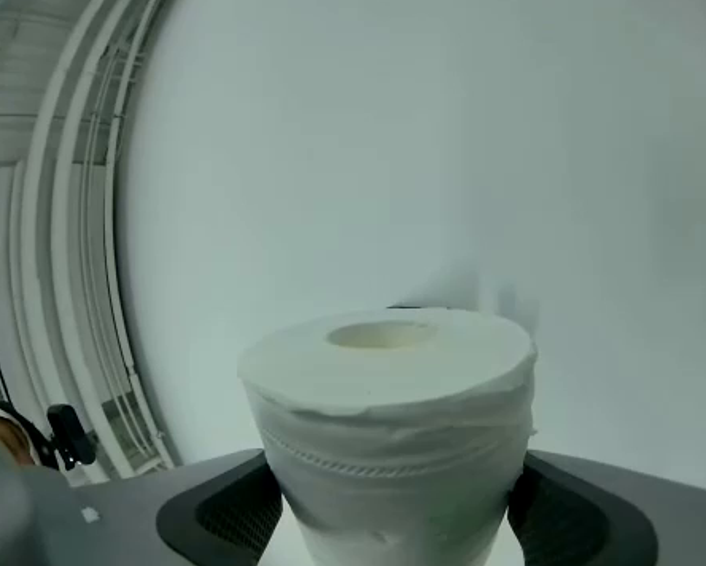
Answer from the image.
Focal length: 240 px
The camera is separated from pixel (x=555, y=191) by 9.6 inches.
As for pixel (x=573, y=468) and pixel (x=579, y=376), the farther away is pixel (x=579, y=376).
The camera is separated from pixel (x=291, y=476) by 2.5 inches.
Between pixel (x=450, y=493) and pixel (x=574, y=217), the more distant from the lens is pixel (x=574, y=217).
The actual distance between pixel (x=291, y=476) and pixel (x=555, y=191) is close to 15.1 inches.
